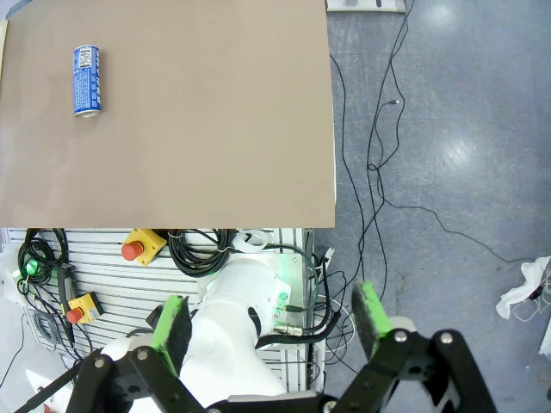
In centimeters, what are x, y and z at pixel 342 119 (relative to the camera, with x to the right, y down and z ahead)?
(28.3, -39.5, 127.2)

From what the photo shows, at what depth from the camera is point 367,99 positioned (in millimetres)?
1238

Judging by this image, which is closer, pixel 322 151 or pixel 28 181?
pixel 322 151

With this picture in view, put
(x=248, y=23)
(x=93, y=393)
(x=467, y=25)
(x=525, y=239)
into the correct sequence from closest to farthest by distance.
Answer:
(x=93, y=393) < (x=248, y=23) < (x=467, y=25) < (x=525, y=239)

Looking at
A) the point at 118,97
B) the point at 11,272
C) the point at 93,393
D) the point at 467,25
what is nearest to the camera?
the point at 93,393

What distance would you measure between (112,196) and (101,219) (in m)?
0.06

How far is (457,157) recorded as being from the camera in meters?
1.22

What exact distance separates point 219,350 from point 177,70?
43.5 centimetres

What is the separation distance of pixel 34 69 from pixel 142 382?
2.507ft

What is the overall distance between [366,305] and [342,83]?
4.206ft

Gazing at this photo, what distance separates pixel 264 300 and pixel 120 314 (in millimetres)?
480

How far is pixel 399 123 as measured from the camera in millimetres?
1236

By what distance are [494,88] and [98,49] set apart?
1.54m

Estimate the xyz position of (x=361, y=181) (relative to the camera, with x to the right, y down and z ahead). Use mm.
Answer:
(369, -127, 1310)

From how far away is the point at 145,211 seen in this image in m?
0.53

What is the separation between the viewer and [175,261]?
2.131ft

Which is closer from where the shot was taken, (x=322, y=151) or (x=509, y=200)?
(x=322, y=151)

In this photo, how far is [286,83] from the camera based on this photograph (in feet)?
1.47

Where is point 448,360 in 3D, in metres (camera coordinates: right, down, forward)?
(0.060, 0.052, 0.088)

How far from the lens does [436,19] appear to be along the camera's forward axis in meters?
1.10

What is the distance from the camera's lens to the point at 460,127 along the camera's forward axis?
1.19m

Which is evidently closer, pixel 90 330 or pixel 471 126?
pixel 90 330

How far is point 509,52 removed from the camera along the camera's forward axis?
1064mm
